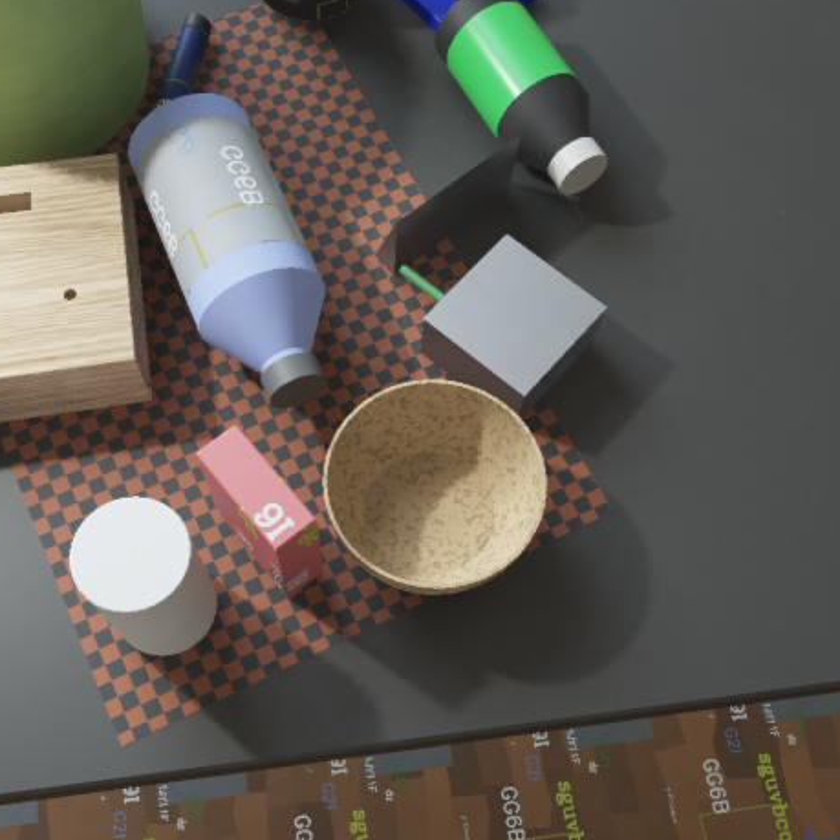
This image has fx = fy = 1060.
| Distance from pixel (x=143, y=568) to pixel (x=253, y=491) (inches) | 2.2 |
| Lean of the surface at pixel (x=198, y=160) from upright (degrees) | 83 |
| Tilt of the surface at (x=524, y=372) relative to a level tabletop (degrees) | 0 |
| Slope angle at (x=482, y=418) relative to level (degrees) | 75 |
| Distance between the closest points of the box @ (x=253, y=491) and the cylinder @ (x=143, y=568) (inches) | 0.9 |
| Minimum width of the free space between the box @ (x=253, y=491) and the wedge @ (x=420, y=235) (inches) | 5.7 |
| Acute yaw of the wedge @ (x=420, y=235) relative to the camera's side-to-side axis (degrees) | 41 |
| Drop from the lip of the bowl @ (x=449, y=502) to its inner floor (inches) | 1.8 |
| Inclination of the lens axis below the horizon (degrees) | 65 |
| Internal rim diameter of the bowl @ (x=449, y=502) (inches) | 3.9 |
